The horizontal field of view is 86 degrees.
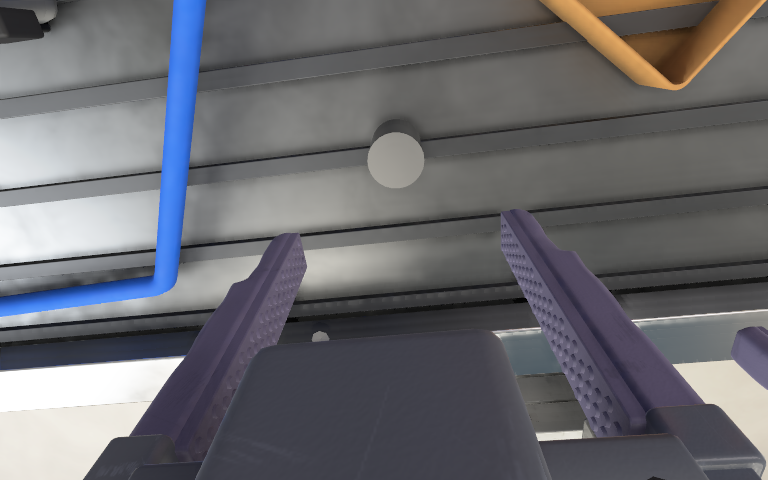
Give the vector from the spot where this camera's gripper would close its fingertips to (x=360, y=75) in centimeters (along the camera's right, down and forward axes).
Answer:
(-2.7, -13.9, 17.8)

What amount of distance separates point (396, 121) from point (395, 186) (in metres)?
0.064

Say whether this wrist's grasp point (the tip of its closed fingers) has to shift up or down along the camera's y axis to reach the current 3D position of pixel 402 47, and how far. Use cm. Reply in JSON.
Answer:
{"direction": "up", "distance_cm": 15.5}

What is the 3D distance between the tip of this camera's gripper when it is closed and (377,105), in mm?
222

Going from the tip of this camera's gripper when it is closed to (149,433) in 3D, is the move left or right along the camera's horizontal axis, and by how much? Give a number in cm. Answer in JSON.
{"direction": "left", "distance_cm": 5.3}

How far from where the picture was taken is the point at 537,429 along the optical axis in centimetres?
85.8

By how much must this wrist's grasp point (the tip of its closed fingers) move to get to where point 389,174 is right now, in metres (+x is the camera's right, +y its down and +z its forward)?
(-0.002, -0.051, 0.152)

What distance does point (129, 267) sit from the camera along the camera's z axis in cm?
42.6

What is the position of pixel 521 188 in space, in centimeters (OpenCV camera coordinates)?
(12.9, -4.8, 38.5)

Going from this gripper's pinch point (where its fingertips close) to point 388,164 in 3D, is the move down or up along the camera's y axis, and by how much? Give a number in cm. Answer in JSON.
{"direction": "up", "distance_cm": 5.9}

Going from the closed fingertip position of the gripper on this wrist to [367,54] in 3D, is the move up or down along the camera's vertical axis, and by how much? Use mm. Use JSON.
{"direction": "up", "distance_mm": 150}

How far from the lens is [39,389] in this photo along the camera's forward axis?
44.8cm

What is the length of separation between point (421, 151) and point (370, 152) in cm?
3.9

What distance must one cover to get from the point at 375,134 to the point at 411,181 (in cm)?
5.4

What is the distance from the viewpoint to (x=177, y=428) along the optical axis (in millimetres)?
82

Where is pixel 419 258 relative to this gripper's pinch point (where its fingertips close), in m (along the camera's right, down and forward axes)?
(0.030, 0.019, 0.252)

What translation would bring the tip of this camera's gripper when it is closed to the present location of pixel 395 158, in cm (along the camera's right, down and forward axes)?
(0.2, -6.3, 14.7)

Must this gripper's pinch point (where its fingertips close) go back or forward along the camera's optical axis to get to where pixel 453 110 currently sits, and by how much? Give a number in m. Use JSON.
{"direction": "forward", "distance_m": 0.188}

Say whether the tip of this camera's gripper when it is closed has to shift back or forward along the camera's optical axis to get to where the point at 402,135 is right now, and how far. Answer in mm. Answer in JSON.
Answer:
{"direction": "forward", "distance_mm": 139}

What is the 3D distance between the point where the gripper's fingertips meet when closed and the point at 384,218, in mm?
235
